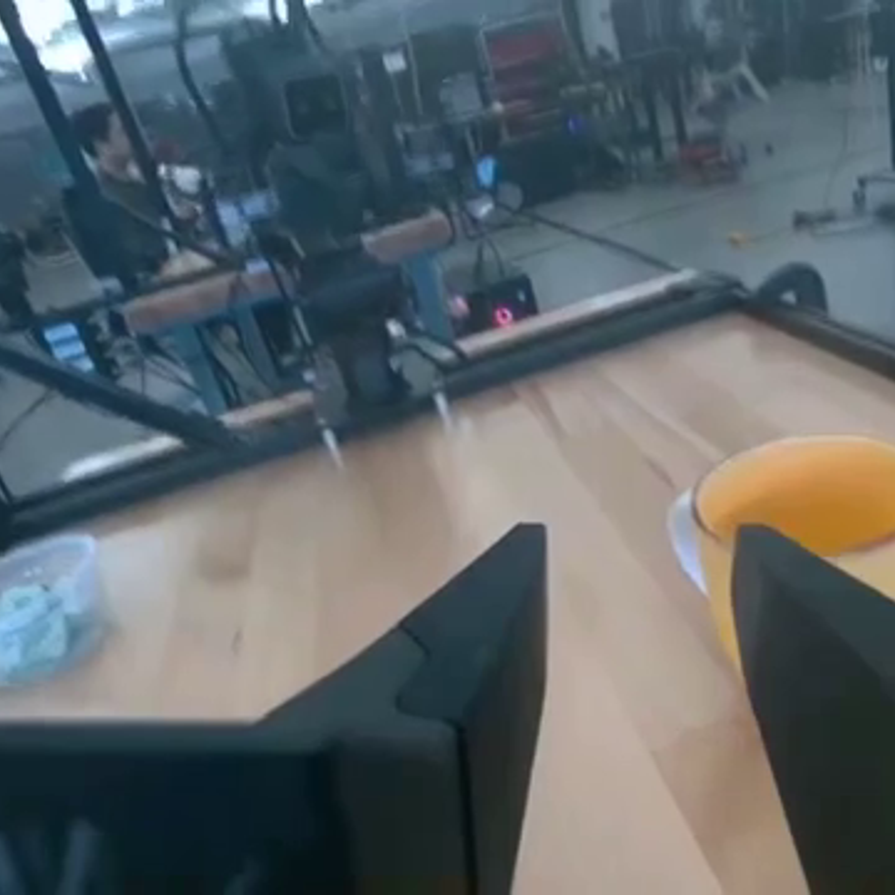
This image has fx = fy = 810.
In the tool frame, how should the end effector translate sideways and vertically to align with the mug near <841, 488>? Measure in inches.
right 3.9 inches, down 2.9 inches
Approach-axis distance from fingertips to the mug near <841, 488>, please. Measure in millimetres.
202 millimetres
